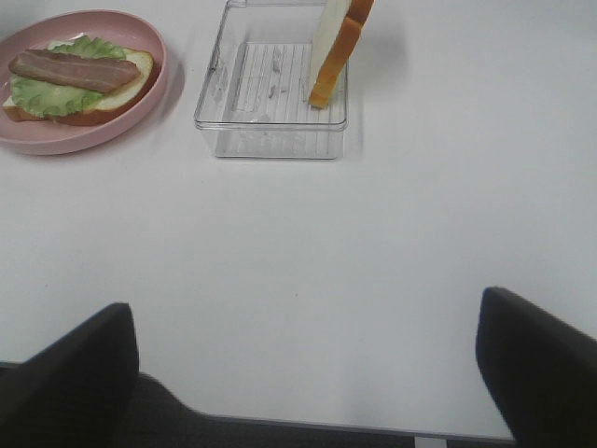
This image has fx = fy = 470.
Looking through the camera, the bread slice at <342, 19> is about 384 mm away.
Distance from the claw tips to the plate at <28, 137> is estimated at 429 mm.
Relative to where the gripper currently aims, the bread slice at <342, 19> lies 43 mm right and 79 mm up.
